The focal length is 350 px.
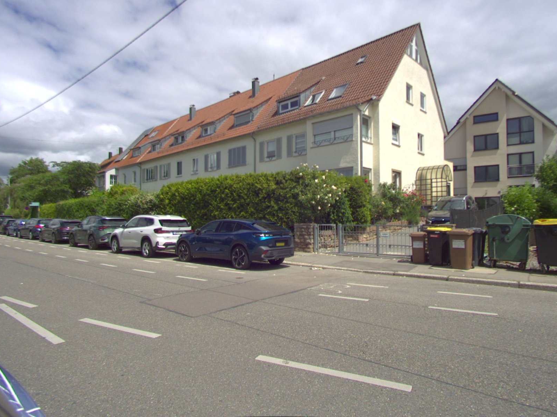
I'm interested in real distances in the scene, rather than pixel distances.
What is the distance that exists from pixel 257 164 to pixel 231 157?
324 cm

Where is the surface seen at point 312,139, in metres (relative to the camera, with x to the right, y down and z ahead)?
(2.06, -4.06, 21.02)

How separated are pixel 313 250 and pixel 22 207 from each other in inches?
1860

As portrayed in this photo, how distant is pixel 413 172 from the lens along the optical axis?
22810mm

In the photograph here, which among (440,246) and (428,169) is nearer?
(440,246)

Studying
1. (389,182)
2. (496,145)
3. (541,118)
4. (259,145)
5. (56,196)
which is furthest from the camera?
(56,196)

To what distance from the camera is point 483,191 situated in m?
30.6

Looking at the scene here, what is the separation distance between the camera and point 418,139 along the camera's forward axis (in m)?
23.9

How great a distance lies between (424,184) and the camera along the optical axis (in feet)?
79.2

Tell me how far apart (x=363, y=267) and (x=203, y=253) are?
16.5 feet

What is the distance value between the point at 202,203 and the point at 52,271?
838 cm

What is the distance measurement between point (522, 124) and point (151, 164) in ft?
119

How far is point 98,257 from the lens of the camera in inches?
544

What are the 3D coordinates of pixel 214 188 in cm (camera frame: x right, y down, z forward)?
(-304, -92, 1658)

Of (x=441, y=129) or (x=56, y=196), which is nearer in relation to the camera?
(x=441, y=129)

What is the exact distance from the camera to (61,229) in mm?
20130

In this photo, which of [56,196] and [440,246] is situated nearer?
[440,246]

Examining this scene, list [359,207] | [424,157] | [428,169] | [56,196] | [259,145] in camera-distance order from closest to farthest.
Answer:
[359,207] < [428,169] < [424,157] < [259,145] < [56,196]

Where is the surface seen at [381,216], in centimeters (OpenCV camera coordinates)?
(553, 40, 1867)

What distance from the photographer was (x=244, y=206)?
15521 mm

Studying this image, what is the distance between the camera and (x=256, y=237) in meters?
10.0

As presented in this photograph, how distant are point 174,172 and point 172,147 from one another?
9.67 feet

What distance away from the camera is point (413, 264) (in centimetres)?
1025
